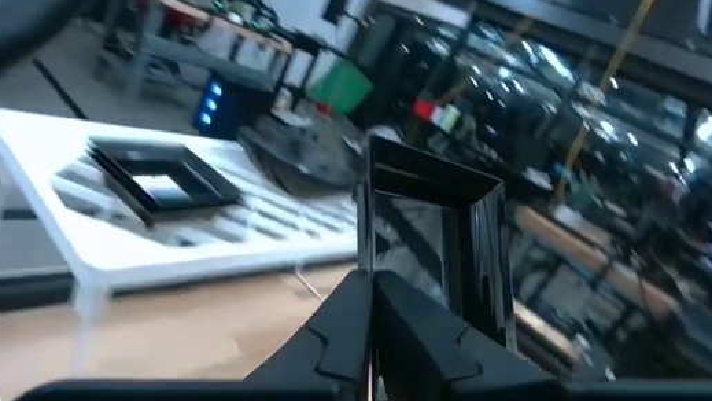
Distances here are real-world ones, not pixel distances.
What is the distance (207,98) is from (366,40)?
2213 mm

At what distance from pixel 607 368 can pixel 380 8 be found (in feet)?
15.620

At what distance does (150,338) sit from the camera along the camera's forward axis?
344 millimetres

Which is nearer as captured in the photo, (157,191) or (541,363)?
(157,191)

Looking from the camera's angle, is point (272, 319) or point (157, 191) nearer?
point (157, 191)

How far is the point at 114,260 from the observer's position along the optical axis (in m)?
0.182

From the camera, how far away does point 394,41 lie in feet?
15.610

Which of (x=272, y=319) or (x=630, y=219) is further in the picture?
(x=630, y=219)

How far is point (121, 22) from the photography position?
10.457 ft

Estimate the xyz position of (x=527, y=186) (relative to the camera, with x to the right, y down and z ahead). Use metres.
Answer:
(1.543, -0.128, 4.096)

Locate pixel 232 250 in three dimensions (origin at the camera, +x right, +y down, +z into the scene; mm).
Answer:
(-65, 26, 231)

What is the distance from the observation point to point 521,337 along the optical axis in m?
0.656

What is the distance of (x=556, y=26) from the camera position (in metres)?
4.070

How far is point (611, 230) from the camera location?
1769 millimetres

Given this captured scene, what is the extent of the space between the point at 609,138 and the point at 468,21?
170.5 centimetres

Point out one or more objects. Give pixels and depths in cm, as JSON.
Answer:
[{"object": "plate", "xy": [434, 232], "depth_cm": 13.3}]

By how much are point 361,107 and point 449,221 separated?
16.022 ft

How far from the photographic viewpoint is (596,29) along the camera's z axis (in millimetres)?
3903
